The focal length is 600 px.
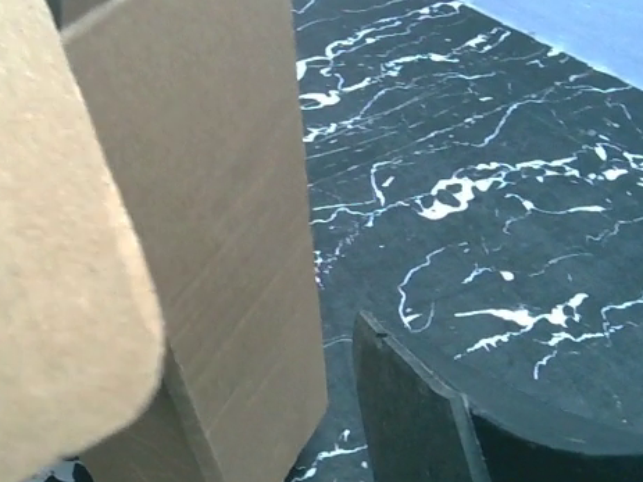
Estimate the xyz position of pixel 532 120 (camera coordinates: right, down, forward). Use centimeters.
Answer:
(13.4, -7.8, 41.7)

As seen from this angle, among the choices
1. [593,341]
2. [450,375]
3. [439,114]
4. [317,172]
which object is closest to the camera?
[450,375]

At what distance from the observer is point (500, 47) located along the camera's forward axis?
1.590 ft

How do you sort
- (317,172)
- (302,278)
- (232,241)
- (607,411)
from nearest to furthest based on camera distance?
(232,241) → (302,278) → (607,411) → (317,172)

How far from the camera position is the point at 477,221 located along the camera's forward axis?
34.8cm

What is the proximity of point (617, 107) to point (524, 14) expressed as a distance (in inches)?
4.78

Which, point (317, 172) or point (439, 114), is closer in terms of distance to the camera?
point (317, 172)

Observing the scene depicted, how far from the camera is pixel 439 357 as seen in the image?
11.2 centimetres

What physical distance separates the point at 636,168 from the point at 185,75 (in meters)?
0.333

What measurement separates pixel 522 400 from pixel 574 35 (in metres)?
0.443

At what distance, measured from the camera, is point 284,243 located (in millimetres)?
180

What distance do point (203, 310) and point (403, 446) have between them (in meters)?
0.062

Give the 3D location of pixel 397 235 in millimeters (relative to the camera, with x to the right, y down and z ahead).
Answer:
(40, -3, 340)

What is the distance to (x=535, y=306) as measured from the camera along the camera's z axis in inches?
12.05

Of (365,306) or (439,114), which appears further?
(439,114)

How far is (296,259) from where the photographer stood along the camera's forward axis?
0.623ft

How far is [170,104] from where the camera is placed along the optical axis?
0.120m

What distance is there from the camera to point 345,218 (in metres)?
0.348

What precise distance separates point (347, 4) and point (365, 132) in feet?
0.631

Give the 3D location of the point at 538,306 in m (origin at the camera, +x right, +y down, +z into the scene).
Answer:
(0.102, 0.032, 0.306)

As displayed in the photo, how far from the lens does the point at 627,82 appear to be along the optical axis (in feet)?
1.474

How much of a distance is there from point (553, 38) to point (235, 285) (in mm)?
414

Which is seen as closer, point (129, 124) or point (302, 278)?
point (129, 124)
